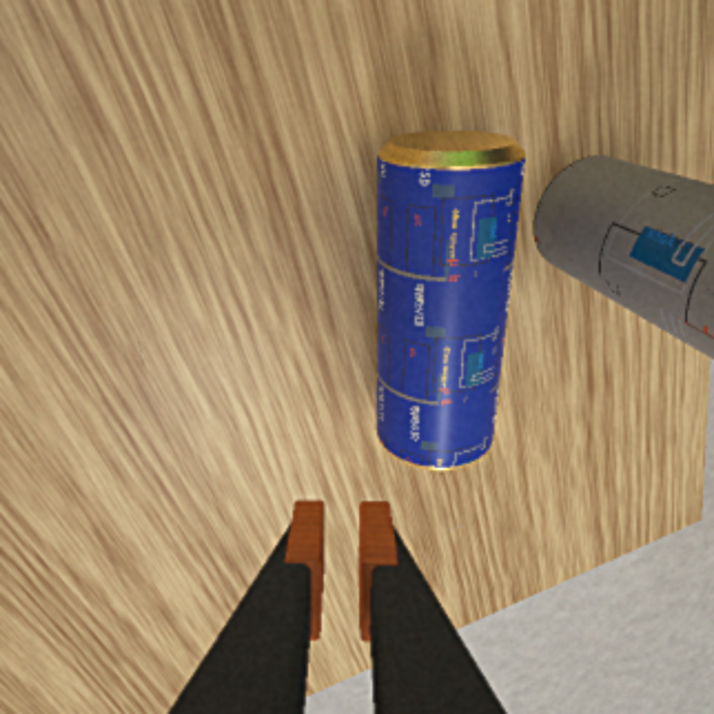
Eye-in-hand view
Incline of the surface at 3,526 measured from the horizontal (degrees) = 0
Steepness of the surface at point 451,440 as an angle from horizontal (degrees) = 9
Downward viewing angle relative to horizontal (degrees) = 56
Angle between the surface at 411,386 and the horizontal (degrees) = 48
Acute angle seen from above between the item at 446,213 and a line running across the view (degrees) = 89
